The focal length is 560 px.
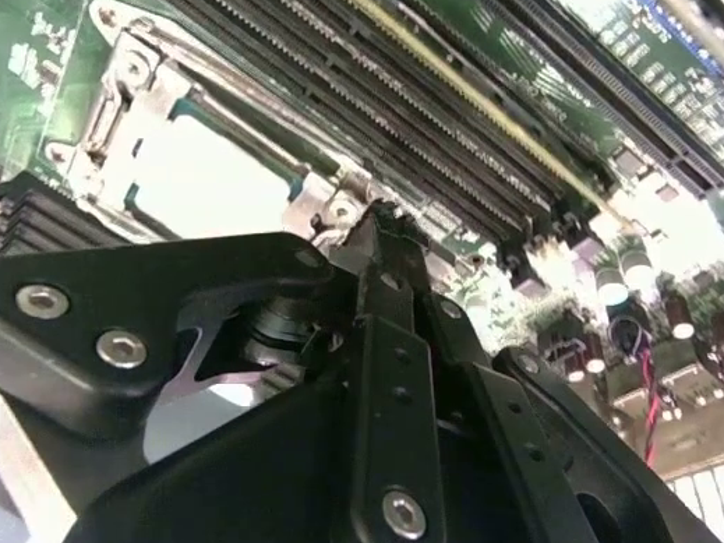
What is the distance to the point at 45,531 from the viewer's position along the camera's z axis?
64 millimetres

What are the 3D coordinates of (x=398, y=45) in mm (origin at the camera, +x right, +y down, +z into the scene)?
(9, -55, 134)

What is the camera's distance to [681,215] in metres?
0.154

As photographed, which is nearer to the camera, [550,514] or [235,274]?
[550,514]

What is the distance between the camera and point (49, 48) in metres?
0.153

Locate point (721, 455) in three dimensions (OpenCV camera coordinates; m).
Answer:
(0.106, 0.054, 0.164)

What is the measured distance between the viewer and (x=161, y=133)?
15.7 centimetres

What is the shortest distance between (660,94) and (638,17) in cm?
2.0

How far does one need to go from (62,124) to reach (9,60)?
2.2cm

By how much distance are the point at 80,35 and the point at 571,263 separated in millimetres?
148

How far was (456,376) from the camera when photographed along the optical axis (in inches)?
3.96

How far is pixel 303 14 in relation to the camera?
0.133m

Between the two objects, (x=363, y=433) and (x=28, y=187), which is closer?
(x=363, y=433)

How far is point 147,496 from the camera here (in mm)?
58

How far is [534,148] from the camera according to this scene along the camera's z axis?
5.68 inches

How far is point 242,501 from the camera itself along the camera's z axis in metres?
0.062

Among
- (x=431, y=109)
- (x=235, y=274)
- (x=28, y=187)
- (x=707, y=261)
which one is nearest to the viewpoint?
(x=235, y=274)

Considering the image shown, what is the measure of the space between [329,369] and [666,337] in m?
0.129

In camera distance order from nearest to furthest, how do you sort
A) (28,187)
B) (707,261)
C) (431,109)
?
(431,109) < (707,261) < (28,187)

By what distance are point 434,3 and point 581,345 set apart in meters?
0.115

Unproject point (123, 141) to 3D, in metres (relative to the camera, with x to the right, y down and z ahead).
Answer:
(-0.071, -0.038, 0.161)

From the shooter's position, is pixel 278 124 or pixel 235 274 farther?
pixel 278 124
